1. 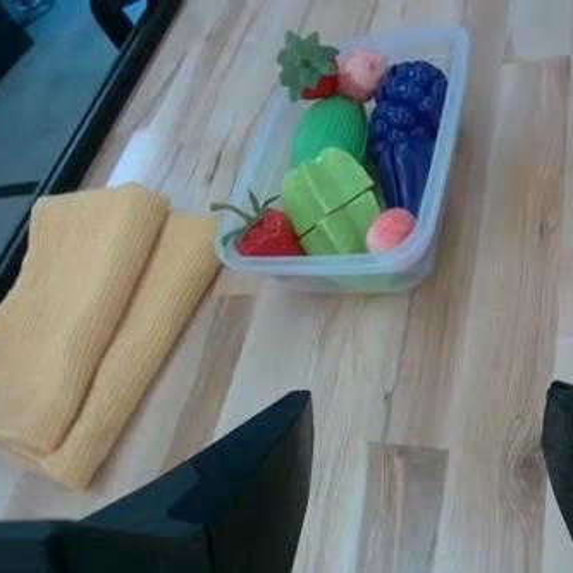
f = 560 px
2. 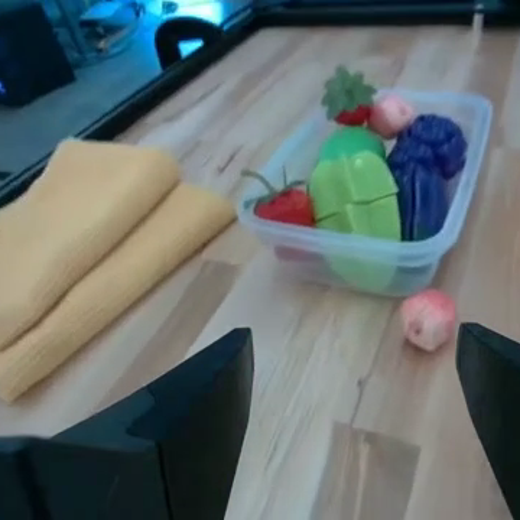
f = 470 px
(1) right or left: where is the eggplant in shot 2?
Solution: right
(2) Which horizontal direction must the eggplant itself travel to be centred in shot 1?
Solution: left
